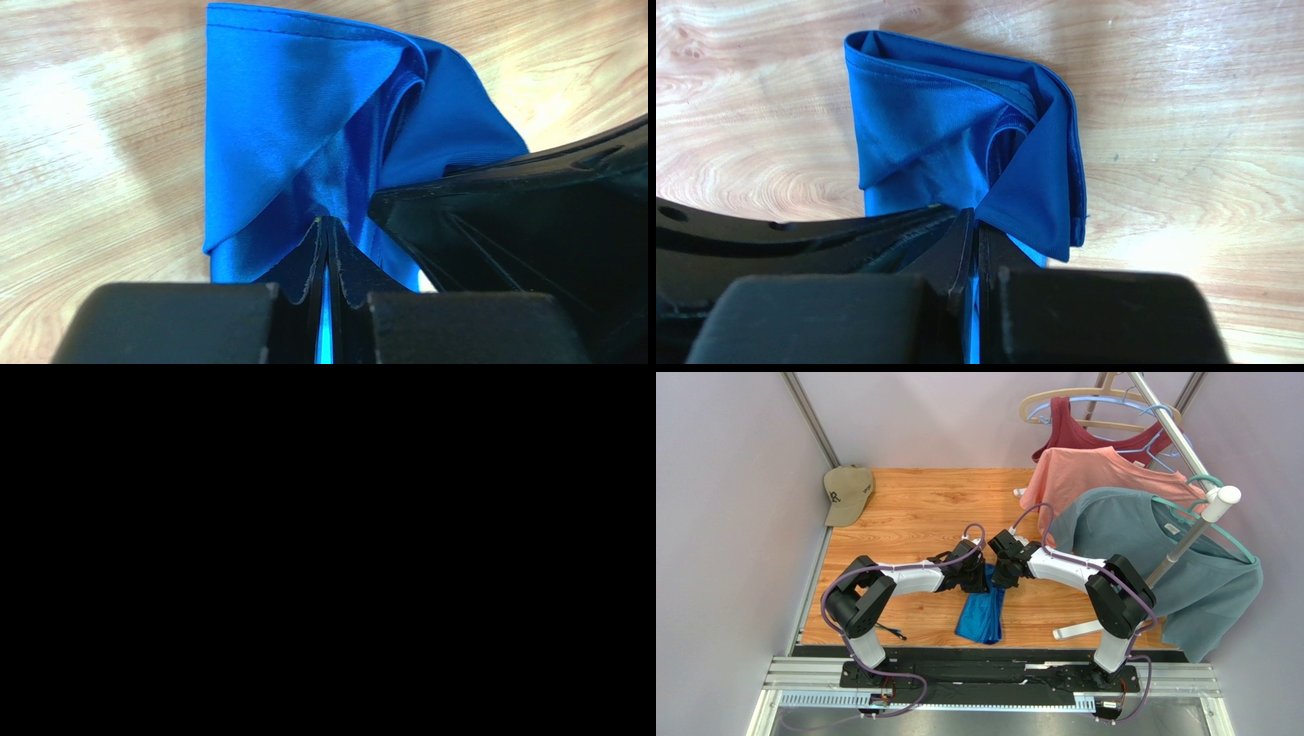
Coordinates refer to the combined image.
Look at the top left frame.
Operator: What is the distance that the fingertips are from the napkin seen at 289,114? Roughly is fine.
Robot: 5 cm in a straight line.
